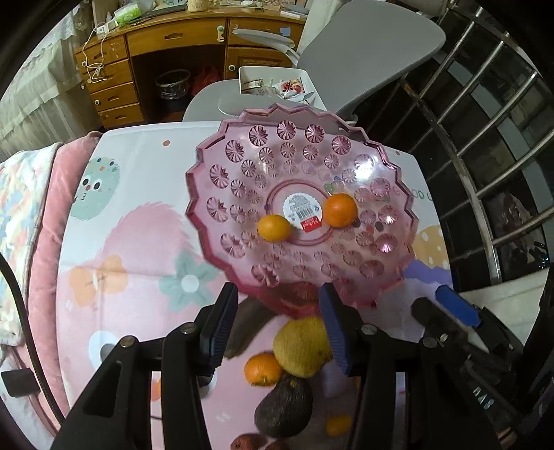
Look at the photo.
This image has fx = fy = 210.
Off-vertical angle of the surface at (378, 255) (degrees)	42 deg
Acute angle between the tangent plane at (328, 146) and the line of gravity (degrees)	48 deg
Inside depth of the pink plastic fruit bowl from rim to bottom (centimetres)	6.7 centimetres
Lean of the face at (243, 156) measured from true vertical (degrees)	47 deg
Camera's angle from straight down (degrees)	25 deg
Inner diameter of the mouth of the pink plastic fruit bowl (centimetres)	25.3 centimetres
